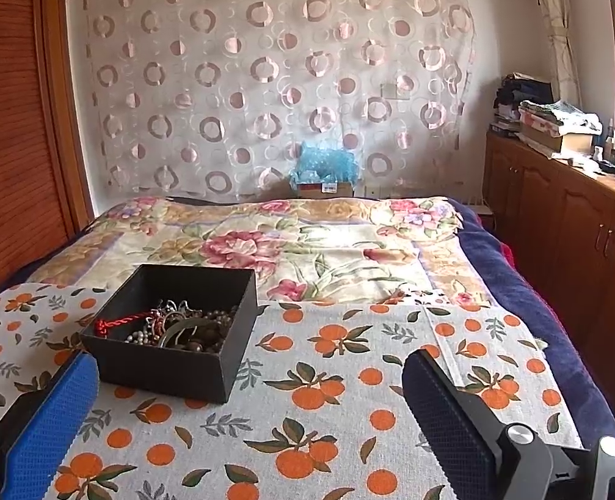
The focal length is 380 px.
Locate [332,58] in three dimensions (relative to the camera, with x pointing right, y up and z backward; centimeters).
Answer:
(16.5, 103.4, -186.8)

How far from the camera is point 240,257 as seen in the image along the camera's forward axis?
1.119 meters

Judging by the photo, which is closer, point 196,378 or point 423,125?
point 196,378

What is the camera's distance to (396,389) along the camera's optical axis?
0.981 feet

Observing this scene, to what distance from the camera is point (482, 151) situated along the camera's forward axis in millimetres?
2031

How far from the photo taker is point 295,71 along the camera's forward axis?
1.905m

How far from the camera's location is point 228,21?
176.2 centimetres

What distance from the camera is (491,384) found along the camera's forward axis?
0.294 m

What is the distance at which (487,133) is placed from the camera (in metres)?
1.990

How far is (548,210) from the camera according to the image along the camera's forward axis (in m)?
1.446

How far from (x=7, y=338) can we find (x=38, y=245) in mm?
957

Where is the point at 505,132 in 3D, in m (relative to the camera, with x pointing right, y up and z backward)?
(1.142, 0.647, -1.844)

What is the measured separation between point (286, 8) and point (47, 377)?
2.044 metres

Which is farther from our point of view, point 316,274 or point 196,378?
point 316,274

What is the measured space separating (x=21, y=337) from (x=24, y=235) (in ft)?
2.991

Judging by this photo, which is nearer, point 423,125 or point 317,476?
point 317,476

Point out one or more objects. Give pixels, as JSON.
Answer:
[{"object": "red cord", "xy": [124, 321]}]

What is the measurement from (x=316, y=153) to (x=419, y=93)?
69.2 cm
